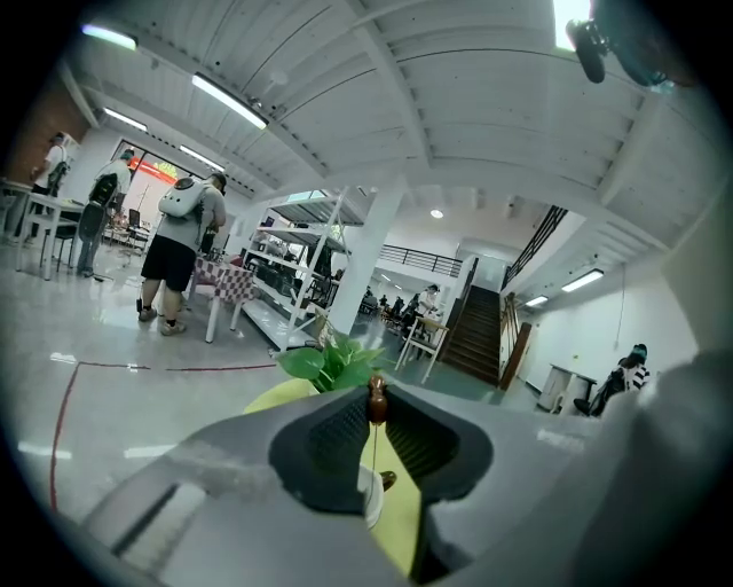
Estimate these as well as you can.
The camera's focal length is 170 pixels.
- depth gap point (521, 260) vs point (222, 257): 2.7 m
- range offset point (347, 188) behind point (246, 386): 0.6 m
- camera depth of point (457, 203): 5.4 m
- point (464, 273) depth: 3.1 m
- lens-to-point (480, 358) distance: 2.9 m
